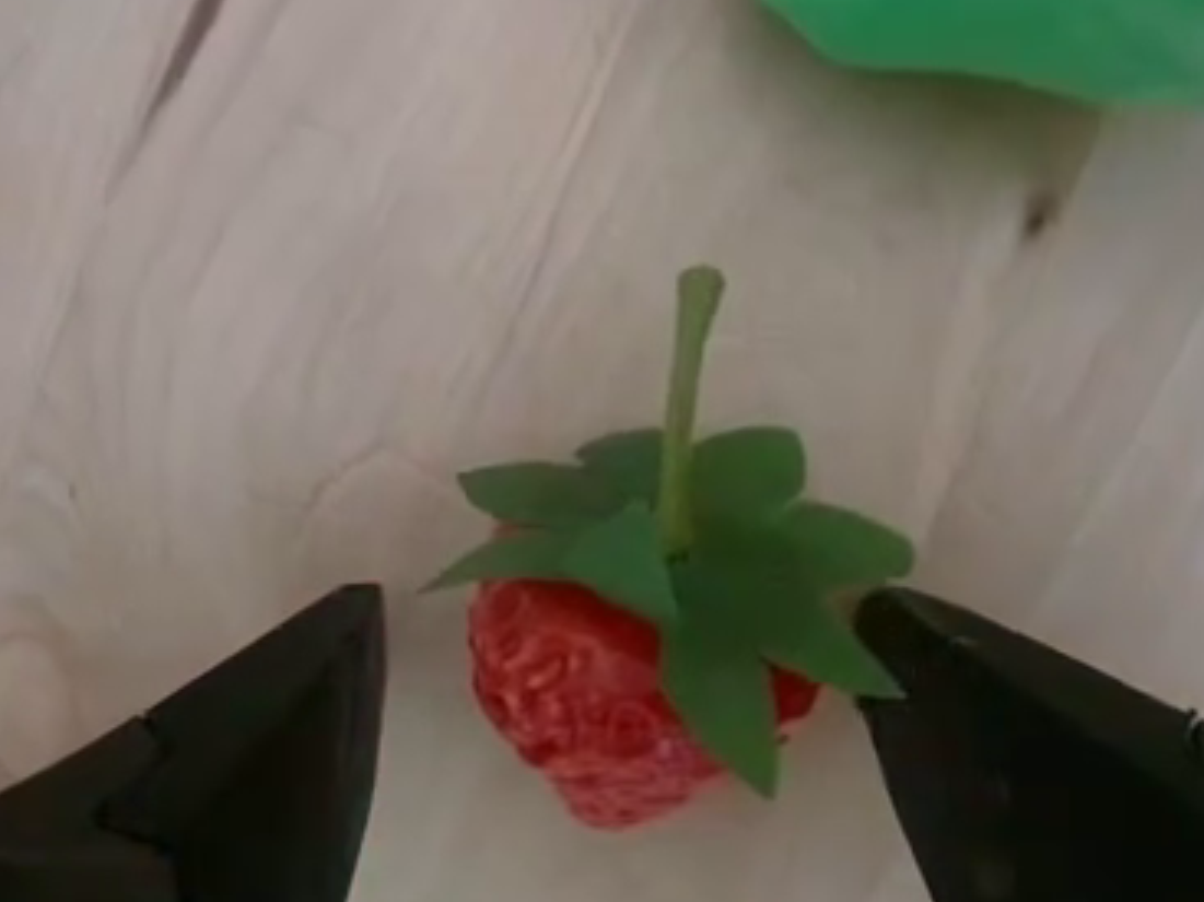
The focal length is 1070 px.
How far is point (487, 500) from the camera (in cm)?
10.2
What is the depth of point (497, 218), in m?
0.105
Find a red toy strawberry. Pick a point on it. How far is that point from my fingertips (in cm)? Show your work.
Where the fingertips would meet: at (600, 629), depth: about 11.0 cm
Red toy strawberry: at (664, 569), depth: about 9.1 cm
Forward = object depth - fingertip depth = 9.1 - 11.0 = -1.9 cm
Right of the fingertips: about 0.4 cm
Down from the fingertips: about -0.8 cm
Total distance = sqrt(forward^2 + right^2 + down^2) = sqrt((-1.9)^2 + 0.4^2 + (-0.8)^2) = 2.1 cm
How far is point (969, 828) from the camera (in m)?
0.084
